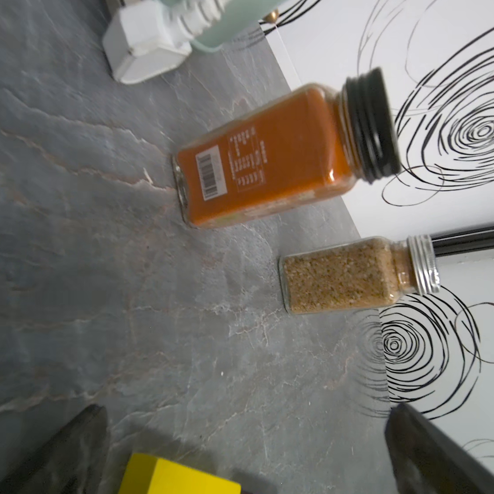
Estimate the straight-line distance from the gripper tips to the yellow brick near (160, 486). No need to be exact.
0.04 m
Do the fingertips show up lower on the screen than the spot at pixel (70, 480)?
no
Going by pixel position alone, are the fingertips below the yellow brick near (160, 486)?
no
